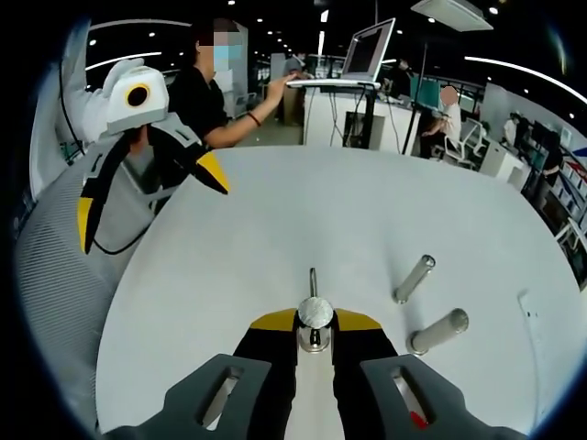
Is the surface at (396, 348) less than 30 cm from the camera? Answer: yep
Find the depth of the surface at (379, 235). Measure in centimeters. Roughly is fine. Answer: ~24 cm
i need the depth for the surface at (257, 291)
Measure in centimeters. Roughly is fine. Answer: ~18 cm
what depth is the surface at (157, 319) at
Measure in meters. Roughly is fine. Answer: ~0.14 m
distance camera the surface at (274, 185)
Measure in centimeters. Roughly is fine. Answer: ~31 cm
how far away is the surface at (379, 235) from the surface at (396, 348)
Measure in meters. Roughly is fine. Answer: ~0.14 m
